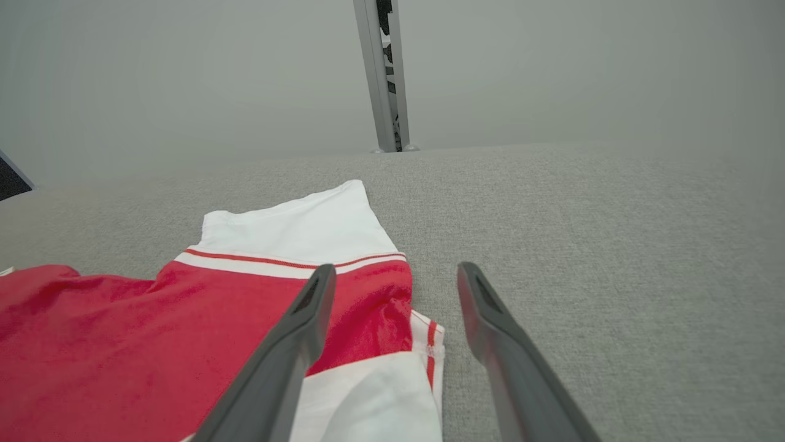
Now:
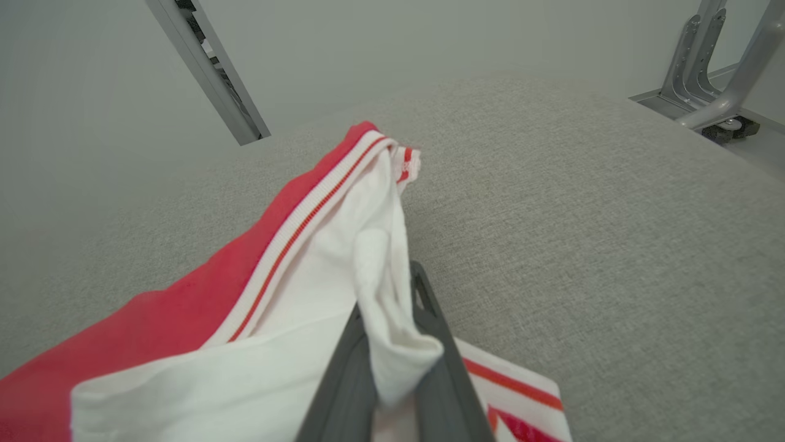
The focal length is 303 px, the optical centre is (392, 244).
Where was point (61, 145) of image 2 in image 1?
[231, 101]
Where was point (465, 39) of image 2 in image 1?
[641, 100]
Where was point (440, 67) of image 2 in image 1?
[602, 121]
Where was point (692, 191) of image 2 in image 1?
out of view
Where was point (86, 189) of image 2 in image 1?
[236, 145]
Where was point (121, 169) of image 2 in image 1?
[271, 136]
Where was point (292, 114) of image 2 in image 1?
[437, 129]
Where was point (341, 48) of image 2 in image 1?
[510, 79]
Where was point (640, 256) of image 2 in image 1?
out of view
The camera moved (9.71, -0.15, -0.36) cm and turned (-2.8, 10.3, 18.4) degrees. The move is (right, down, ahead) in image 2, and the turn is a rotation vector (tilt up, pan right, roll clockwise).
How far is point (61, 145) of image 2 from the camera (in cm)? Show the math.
In image 1: (231, 101)
Lens distortion: too large to triangulate
Estimated depth ≈ 50.7 cm
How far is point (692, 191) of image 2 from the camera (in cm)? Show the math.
In image 1: out of view, so can't triangulate
Estimated depth ≈ 16.8 cm
